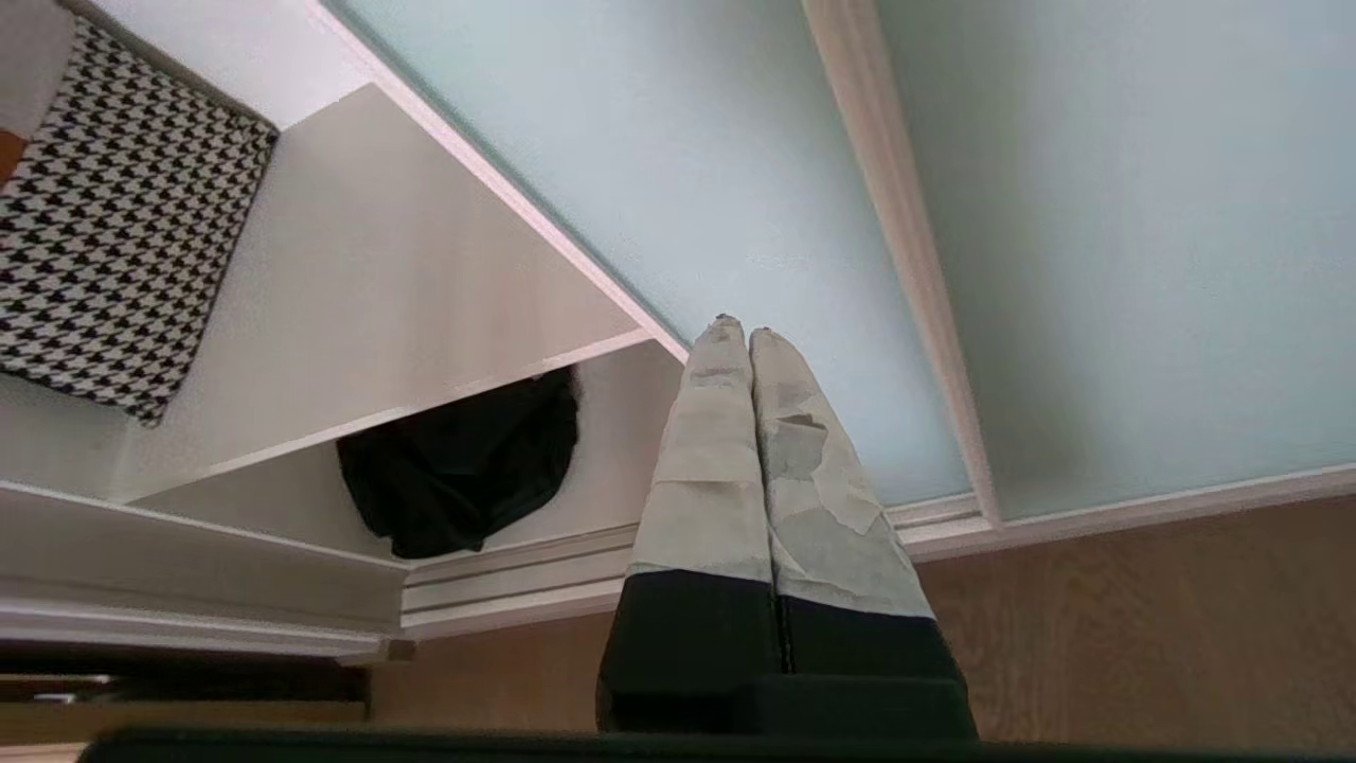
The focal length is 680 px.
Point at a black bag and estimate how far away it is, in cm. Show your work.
Location: (453, 469)
Edges: (359, 509), (576, 440)
Span in the image = √((576 - 359)² + (509 - 440)²) = 228 px
True span ≈ 35.0 cm
Depth = focal length · true span / span in the image = 680 · 35.0 / 228 = 104.4 cm
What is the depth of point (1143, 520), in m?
0.781
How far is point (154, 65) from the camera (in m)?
0.796
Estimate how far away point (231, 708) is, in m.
0.941
